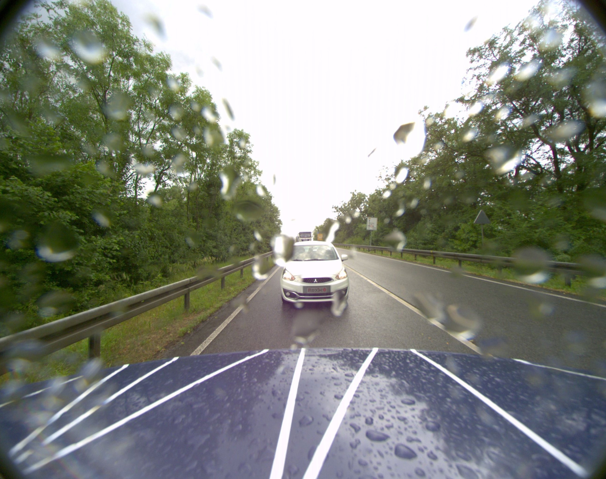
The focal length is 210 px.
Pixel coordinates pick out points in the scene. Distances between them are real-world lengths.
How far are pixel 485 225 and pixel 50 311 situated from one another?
16548 millimetres

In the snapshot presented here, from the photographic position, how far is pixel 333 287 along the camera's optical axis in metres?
4.77

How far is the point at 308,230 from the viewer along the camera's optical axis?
4039 centimetres

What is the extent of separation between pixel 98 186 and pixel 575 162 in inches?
761

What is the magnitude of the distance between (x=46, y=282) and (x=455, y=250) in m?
18.2

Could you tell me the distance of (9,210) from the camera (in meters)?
4.35

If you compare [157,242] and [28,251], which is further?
[157,242]

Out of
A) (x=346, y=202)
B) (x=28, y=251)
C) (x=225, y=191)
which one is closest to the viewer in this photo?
(x=28, y=251)

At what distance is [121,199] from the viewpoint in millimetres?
7294

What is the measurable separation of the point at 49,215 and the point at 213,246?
7.55 m

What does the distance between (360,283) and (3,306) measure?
8.84 metres

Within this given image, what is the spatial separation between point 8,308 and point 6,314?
1.73 feet

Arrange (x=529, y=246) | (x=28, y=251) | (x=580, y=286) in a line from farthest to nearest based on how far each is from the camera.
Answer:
1. (x=529, y=246)
2. (x=580, y=286)
3. (x=28, y=251)

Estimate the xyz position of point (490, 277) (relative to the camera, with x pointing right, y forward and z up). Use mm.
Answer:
(6960, 7946, -1325)

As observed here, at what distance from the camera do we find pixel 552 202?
384 inches

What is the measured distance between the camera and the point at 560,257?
775 centimetres

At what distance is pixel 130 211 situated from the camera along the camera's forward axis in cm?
787

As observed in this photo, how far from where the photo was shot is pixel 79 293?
5253 millimetres

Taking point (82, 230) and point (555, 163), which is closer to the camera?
point (82, 230)

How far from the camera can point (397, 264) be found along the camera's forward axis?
13149 millimetres

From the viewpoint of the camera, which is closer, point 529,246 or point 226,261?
point 529,246

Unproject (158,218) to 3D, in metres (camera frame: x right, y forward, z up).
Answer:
(-6.23, 9.12, 0.99)

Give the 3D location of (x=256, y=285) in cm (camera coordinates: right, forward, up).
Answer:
(-179, 804, -166)
